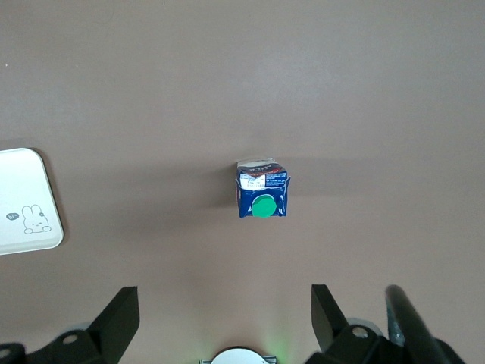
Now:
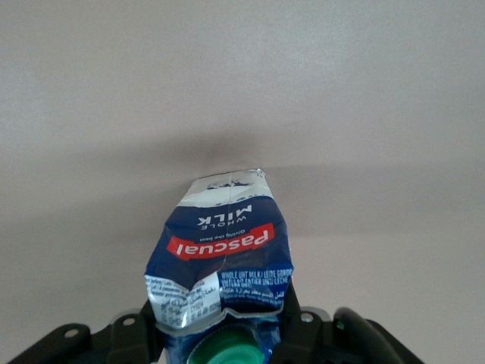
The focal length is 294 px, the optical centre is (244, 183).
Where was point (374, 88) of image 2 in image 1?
[331, 119]
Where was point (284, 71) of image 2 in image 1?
[287, 109]
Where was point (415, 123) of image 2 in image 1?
[352, 138]
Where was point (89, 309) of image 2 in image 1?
[171, 235]
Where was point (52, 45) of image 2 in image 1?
[174, 92]
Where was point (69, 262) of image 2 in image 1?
[164, 206]
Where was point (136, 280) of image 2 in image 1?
[200, 218]
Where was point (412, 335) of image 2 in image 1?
[355, 259]
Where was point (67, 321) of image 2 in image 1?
[157, 242]
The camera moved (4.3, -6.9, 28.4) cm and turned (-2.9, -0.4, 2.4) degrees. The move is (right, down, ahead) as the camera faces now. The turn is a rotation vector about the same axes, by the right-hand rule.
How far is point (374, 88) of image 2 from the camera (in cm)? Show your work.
Same point in image 1: (331, 119)
Lens distortion: small
Corrected for the turn = (331, 119) rotated by (2.9, 0.4, -2.4) degrees = (331, 99)
Disparity in x = 331 − 374 = -43 px
Pixels from centre = 331 − 244 = 87 px
Depth = (focal length × move right − pixels from centre × move ahead) / disparity = (294 × 4.3 − 87 × 28.4) / (-43) = (1264.2 − 2470.8) / (-43) = -1206.6 / (-43) = 28.1 cm
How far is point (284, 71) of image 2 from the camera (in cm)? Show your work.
Same point in image 1: (287, 109)
Lens distortion: small
Corrected for the turn = (287, 109) rotated by (2.9, 0.4, -2.4) degrees = (286, 91)
Disparity in y = 91 − 71 = 20 px
Pixels from centre = 91 − 183 = -92 px
Depth = (focal length × move down − pixels from centre × move ahead) / disparity = (294 × (-6.9) − (-92) × 28.4) / 20 = (-2028.6 − (-2612.8)) / 20 = 584.2 / 20 = 29.2 cm
